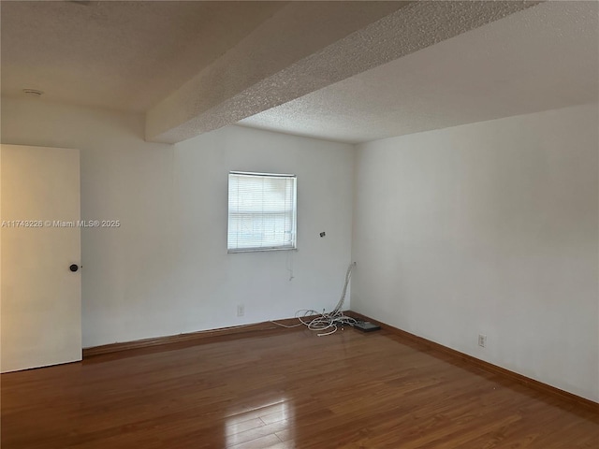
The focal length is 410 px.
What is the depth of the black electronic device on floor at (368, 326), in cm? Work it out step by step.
Edge pixels: (353, 325), (380, 328)
True size ≈ 33.5 cm
Size in pixels = √((380 − 353)² + (328 − 325)²) = 27 px
Depth = focal length × true size / size in pixels = 410 × 33.5 / 27 = 508.7 cm
